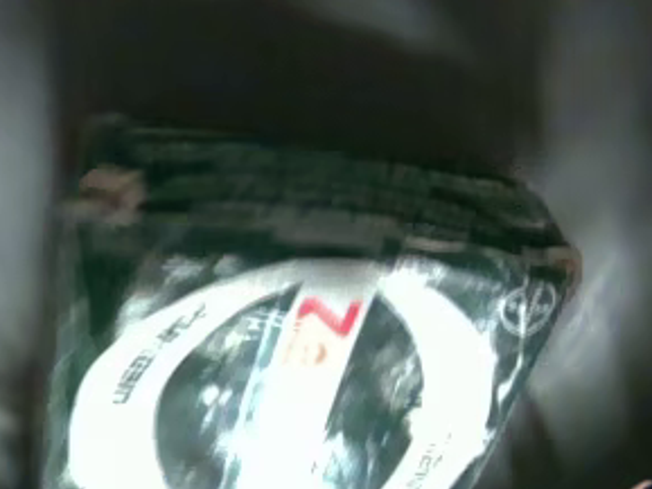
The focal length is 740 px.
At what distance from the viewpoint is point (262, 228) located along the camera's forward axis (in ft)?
0.273

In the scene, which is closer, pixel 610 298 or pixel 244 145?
pixel 244 145

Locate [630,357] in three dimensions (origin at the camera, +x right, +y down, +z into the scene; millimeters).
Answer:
(52, 20, 130)

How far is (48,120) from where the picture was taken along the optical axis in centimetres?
9.4

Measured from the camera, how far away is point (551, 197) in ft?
0.377

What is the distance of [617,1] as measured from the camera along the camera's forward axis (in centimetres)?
10.1

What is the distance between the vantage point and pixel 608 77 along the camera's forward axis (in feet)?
0.348

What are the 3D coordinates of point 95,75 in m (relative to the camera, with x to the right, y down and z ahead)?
(-0.030, -0.022, 0.093)

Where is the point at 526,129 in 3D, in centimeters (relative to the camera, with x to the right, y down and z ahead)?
(2.8, -1.6, 10.8)

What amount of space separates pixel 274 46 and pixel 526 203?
39 millimetres

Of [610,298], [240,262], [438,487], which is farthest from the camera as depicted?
[610,298]

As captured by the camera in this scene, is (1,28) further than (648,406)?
No

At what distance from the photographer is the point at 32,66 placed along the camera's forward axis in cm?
9.1

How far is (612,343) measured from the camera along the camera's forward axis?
0.423 ft

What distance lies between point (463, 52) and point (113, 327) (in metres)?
0.058

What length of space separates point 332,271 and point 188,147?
0.024m

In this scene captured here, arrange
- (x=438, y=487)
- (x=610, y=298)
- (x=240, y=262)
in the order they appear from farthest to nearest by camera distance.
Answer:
(x=610, y=298) → (x=438, y=487) → (x=240, y=262)

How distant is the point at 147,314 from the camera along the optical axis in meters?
0.084

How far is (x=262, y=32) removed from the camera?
0.310 feet

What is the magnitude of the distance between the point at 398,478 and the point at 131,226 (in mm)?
52

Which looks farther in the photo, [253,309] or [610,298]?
[610,298]

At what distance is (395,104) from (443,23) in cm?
1.2
